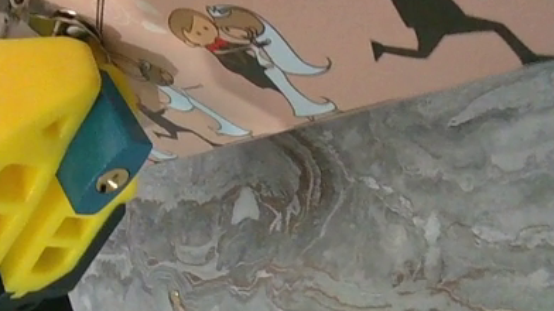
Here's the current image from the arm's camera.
At full length, the small dark blue-grey padlock measures close to 2.7 cm.
The breadth of the small dark blue-grey padlock is about 1.6 cm.
From the lens, the small dark blue-grey padlock is about 12.0 cm away.
